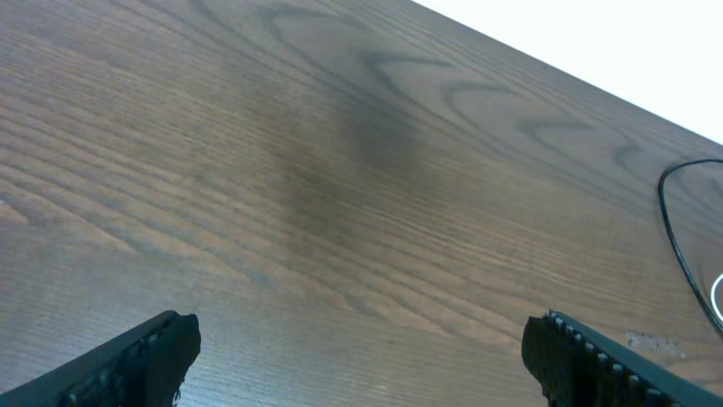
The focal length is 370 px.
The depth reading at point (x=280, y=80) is 13.7 in.
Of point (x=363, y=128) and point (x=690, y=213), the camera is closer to point (x=363, y=128).
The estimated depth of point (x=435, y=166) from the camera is 14.7 in.
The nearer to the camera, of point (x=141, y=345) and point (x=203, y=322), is point (x=141, y=345).
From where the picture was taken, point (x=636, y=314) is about 15.7 in away.
